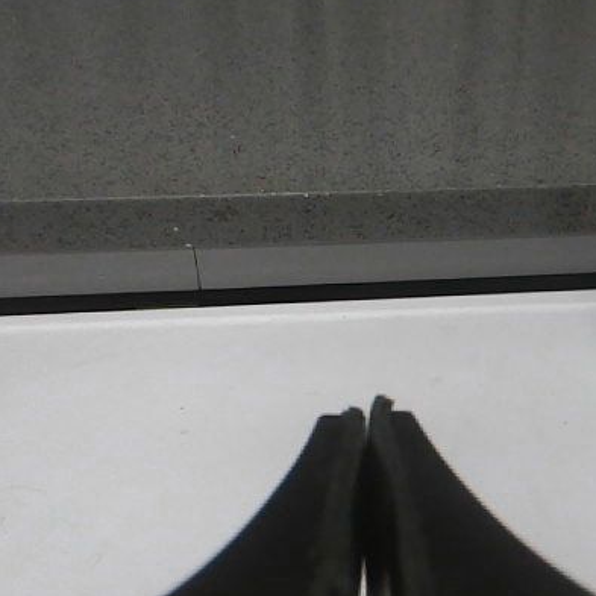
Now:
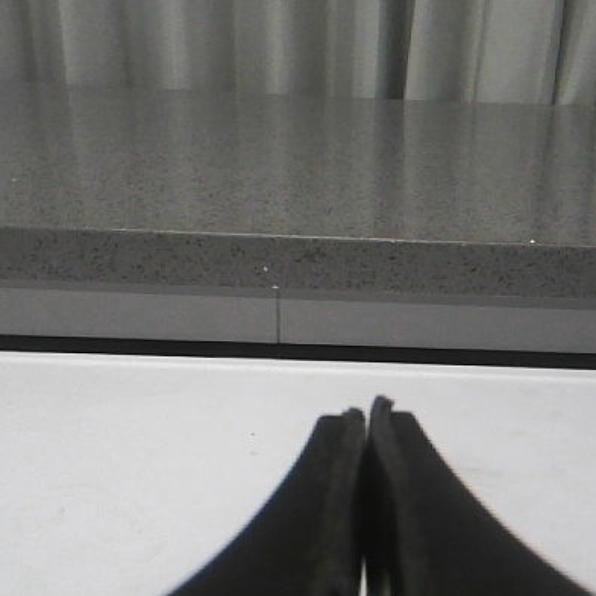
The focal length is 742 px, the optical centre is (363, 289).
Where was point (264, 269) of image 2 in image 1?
[175, 229]
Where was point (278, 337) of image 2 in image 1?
[198, 283]
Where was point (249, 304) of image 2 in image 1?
[164, 258]
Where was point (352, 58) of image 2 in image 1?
out of view
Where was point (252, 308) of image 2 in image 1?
[168, 261]
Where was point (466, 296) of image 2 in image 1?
[385, 239]
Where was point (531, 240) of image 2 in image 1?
[448, 183]
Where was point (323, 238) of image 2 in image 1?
[233, 196]
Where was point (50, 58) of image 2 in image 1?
out of view
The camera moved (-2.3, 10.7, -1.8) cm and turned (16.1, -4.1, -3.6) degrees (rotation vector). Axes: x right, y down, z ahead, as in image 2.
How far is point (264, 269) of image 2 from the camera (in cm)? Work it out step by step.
Match in image 1: (175, 229)
Lens distortion: small
Corrected for the turn = (175, 229) rotated by (-16.1, 4.1, 3.6) degrees = (226, 429)
Parallax in y = 429 - 269 = 160 px
Pixels from centre = 429 - 289 = 140 px
Depth = (focal length × move down - pixels from centre × move ahead) / parallax = (742 × 10.7 - 140 × (-1.8)) / 160 = (7939.4 - (-252)) / 160 = 8191.4 / 160 = 51.2 cm
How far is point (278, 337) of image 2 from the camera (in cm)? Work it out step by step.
Match in image 1: (198, 283)
Lens distortion: small
Corrected for the turn = (198, 283) rotated by (-16.1, 4.1, 3.6) degrees = (242, 486)
Parallax in y = 486 - 337 = 149 px
Pixels from centre = 486 - 289 = 197 px
Depth = (focal length × move down - pixels from centre × move ahead) / parallax = (742 × 10.7 - 197 × (-1.8)) / 149 = (7939.4 - (-354.6)) / 149 = 8294 / 149 = 55.7 cm
